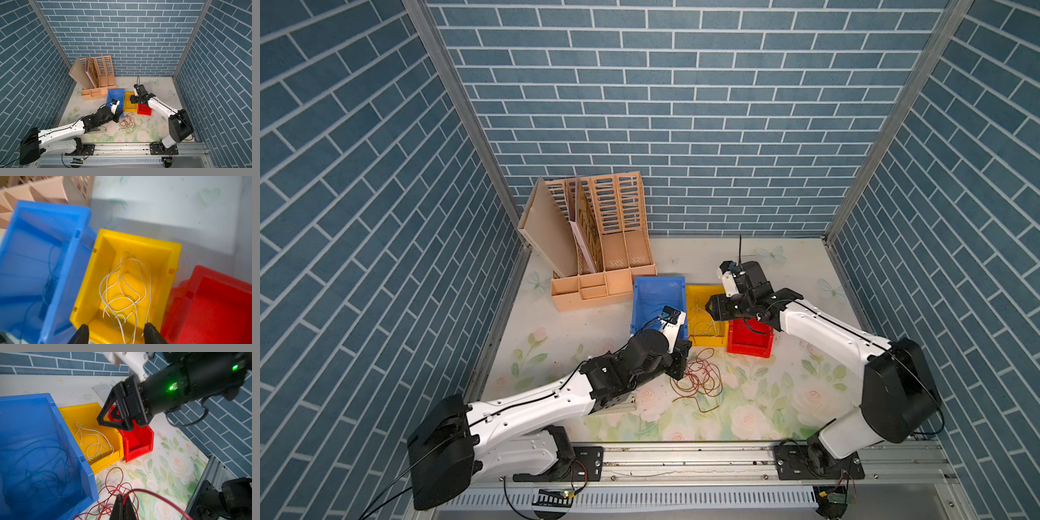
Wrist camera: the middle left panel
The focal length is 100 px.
- the red bin at pixel column 220, row 317 lateral offset from jaws: right 172 millimeters
- approach-axis distance from the jaw tips to the red bin at pixel column 220, row 317: 57 millimeters
